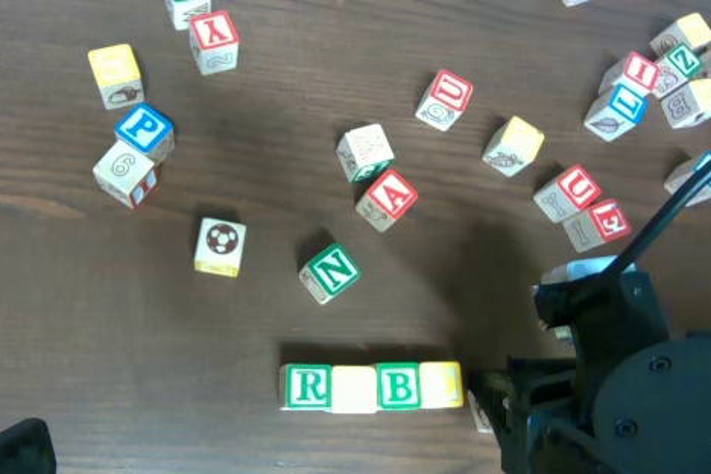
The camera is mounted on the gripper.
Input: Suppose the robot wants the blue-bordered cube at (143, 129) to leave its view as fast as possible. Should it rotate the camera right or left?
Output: right
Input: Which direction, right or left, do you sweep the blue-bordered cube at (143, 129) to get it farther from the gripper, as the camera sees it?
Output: left
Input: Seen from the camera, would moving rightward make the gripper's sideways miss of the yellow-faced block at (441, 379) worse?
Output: no
